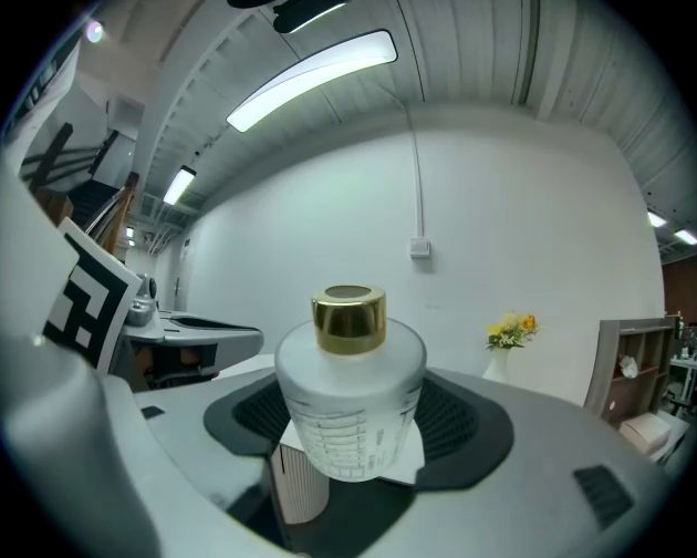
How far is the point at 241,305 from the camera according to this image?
3.972 ft

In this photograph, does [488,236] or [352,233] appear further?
[352,233]

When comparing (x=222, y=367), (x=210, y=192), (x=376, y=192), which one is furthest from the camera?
(x=210, y=192)

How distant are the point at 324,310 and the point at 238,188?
2.309 m

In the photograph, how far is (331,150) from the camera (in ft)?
3.625

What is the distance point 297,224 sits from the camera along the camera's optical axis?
1.088m

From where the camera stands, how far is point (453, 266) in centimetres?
66.5

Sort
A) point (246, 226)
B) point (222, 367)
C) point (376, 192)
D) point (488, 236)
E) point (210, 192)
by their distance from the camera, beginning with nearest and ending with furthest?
point (222, 367)
point (488, 236)
point (376, 192)
point (246, 226)
point (210, 192)

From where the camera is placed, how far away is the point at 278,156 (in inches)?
55.39

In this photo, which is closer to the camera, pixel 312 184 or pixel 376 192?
pixel 376 192

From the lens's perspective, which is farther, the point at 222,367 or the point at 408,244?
the point at 408,244

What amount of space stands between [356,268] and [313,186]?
2.347 ft

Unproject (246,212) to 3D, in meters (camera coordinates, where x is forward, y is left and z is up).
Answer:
(1.426, 1.000, 0.657)

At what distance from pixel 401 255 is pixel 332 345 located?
2.512 feet

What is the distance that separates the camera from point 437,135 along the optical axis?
2.571 ft

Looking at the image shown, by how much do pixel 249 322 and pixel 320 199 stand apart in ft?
3.378

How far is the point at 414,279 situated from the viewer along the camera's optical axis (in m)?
0.726

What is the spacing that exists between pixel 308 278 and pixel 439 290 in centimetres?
70.4

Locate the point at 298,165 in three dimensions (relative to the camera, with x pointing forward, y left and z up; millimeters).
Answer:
(1227, 427, 960)

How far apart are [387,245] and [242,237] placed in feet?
4.275

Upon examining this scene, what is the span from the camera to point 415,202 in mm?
781

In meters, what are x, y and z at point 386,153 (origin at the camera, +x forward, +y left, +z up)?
(0.903, -0.240, 0.801)

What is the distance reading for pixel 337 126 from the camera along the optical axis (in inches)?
45.17
